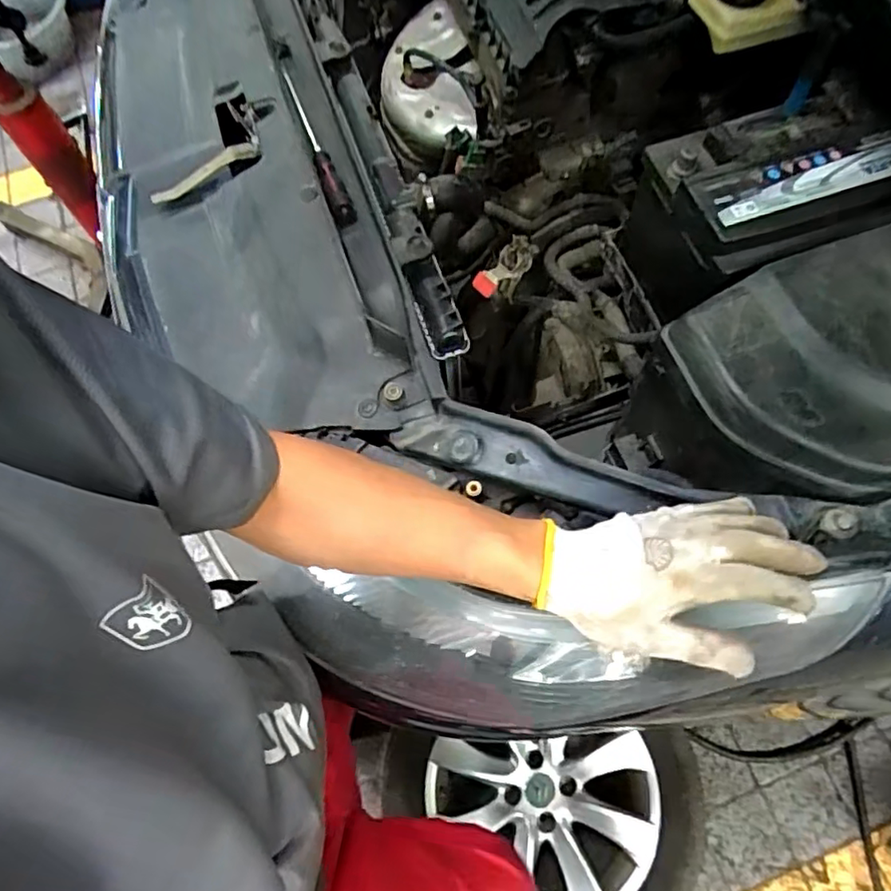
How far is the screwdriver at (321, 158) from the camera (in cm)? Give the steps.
Opposite edges: (282, 68), (352, 224)
Physical size parallel to the image plane ≈ 20.1 cm
Size in pixels = √((352 - 282)² + (224 - 68)²) = 171 px
Focal length ≈ 590 px
Distance from the camera = focal length × physical size / size in pixels = 590 × 20.1 / 171 = 69.4 cm
